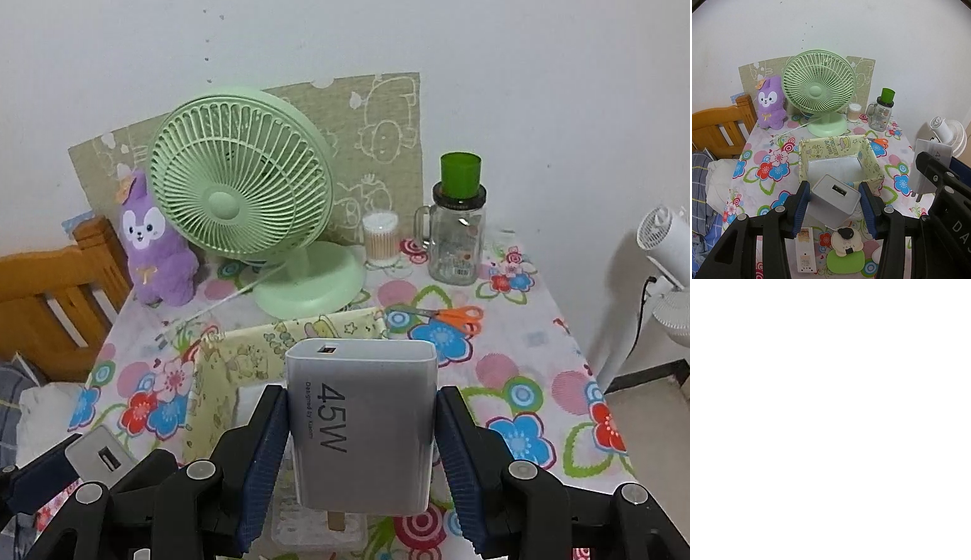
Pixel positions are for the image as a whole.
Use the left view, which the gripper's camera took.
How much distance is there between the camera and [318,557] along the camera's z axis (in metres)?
0.289

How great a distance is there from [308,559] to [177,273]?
0.456m

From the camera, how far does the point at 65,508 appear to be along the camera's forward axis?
5.5 cm

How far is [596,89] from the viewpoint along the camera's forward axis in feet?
1.599

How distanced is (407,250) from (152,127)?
1.526 ft

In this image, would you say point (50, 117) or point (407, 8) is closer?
point (407, 8)

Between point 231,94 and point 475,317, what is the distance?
40.0 cm

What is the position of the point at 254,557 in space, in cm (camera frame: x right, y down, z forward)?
(-9.0, 26.3, 29.3)

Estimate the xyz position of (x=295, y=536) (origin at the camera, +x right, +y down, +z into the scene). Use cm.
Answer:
(-4.8, 23.2, 29.4)

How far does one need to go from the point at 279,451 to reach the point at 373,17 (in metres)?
0.539

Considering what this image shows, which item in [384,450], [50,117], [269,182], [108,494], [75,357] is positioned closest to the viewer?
[108,494]

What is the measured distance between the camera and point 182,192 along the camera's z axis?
1.223 ft

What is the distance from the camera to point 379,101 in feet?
1.724

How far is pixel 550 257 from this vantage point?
0.705 metres

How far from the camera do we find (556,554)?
1.85 inches

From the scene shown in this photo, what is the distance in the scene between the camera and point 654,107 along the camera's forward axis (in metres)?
0.489

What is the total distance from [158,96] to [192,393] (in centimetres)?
44.3

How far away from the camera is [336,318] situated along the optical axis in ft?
1.312

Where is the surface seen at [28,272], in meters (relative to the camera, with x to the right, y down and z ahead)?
(-0.690, -0.026, 0.635)

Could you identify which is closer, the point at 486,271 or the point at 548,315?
the point at 548,315

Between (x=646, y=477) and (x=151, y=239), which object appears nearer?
(x=151, y=239)

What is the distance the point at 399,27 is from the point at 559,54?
257mm

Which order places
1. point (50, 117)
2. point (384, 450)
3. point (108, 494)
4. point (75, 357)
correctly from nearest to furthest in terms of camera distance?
1. point (108, 494)
2. point (384, 450)
3. point (50, 117)
4. point (75, 357)
